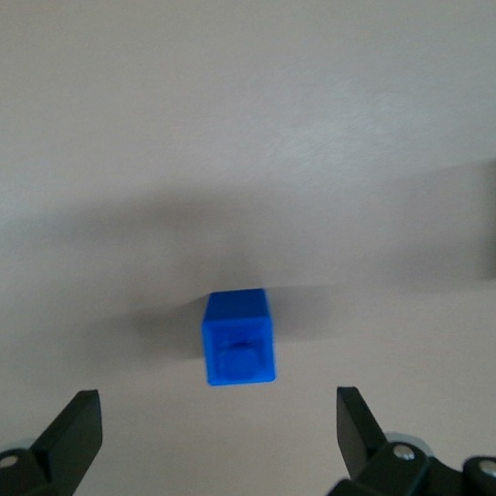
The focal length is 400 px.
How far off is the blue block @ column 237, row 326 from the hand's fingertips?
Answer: That's about 4.1 in.
